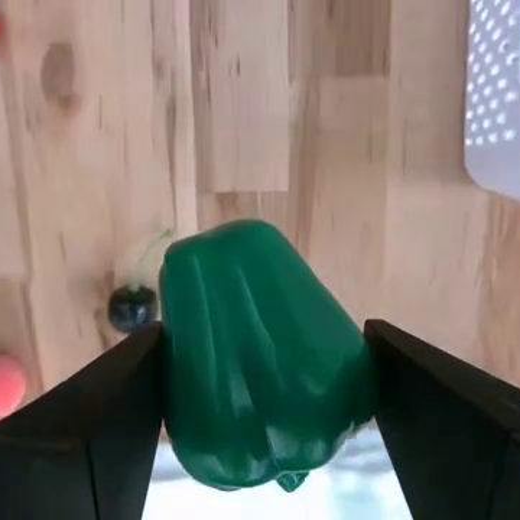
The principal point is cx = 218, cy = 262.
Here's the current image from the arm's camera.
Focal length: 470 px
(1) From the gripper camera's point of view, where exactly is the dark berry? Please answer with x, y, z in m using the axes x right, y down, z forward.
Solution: (-0.045, 0.021, 0.221)
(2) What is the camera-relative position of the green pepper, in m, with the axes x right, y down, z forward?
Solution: (0.006, 0.020, 0.089)
